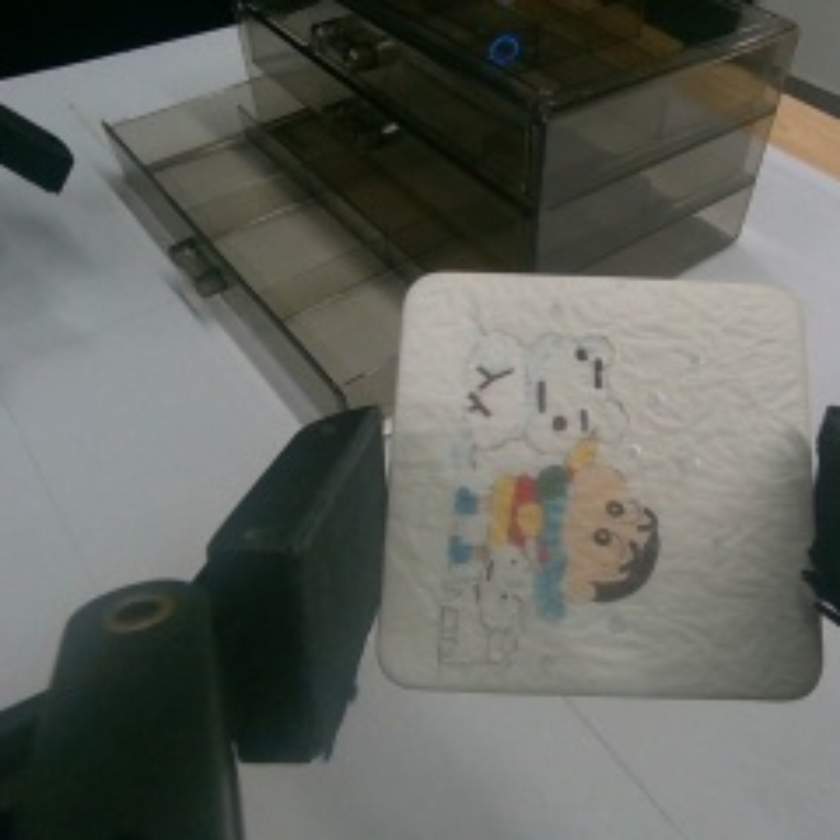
Prompt: Ignore everything else; how wide is the cartoon card near (600, 526)?
Response: 5.3cm.

Prompt: From where this photo was taken, how far away is the cartoon card near (600, 526)?
Response: 9.5cm.

